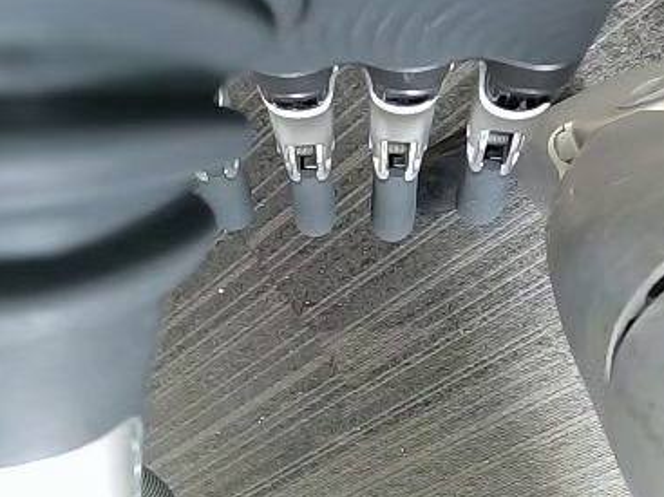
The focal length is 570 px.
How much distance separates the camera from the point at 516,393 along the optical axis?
587 millimetres

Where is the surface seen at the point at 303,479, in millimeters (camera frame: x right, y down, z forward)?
(-36, 291, 690)

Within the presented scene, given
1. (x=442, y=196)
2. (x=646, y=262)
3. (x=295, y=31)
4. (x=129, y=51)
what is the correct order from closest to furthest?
(x=129, y=51) → (x=295, y=31) → (x=646, y=262) → (x=442, y=196)

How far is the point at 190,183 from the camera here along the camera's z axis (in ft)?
0.22

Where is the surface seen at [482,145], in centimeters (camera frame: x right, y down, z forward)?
(4.4, -3.0, 17.0)

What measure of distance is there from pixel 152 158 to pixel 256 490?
0.74m

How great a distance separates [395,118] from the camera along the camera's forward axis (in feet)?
0.54

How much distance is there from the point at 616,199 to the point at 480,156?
61mm

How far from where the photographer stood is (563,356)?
0.56 metres

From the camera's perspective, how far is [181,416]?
714mm

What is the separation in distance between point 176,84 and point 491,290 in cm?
54.1

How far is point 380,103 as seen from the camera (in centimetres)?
16.2

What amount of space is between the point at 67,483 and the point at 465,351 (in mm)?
560

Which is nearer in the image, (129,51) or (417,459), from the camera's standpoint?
(129,51)

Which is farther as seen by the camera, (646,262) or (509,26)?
(646,262)

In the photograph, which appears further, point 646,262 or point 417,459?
point 417,459

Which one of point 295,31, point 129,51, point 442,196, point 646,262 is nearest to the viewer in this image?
point 129,51

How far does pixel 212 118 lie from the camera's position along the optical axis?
6.5 centimetres

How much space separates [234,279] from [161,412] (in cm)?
22.1

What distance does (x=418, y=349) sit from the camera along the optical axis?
604 mm

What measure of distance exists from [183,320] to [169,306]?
2.4 cm

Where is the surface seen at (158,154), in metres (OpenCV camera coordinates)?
(-0.017, -0.009, 0.058)

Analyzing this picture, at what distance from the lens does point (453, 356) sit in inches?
23.47
